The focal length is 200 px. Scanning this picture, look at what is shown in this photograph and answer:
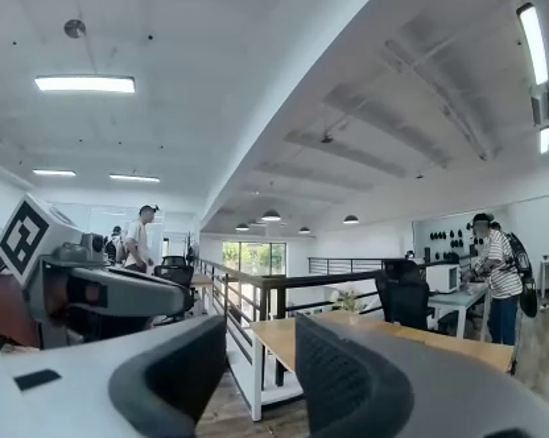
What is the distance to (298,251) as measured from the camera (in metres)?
7.01

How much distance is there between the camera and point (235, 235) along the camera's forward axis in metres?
6.63

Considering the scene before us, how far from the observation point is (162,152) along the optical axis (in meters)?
4.43

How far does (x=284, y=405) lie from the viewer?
1.19 meters

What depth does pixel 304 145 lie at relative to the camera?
4.30 meters

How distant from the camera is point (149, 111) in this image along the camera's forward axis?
3.01 m

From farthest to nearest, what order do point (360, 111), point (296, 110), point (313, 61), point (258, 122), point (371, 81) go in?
point (360, 111) → point (371, 81) → point (258, 122) → point (296, 110) → point (313, 61)

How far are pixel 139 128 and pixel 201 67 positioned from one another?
7.120 feet

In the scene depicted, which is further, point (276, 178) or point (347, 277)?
point (276, 178)

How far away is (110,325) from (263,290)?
1337 millimetres

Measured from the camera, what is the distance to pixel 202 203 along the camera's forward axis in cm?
550.8

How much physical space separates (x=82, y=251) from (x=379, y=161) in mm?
6290

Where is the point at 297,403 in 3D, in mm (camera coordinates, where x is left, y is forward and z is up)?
(-203, 1226, -1438)

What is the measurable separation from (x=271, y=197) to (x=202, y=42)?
5.30 metres

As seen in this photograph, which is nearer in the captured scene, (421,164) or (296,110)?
(296,110)

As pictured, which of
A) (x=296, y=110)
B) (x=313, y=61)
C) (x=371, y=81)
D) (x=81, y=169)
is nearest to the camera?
(x=313, y=61)

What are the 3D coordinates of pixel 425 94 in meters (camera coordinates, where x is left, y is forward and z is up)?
(-2.465, 2.506, 2.002)

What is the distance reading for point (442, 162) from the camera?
14.910 ft

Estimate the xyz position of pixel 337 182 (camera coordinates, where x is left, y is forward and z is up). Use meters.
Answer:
(-2.010, 6.218, 1.160)

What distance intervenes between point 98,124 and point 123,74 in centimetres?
174.3

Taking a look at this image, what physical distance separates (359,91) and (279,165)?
9.574ft

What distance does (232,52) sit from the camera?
6.819 ft

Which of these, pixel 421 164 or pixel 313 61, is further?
pixel 421 164
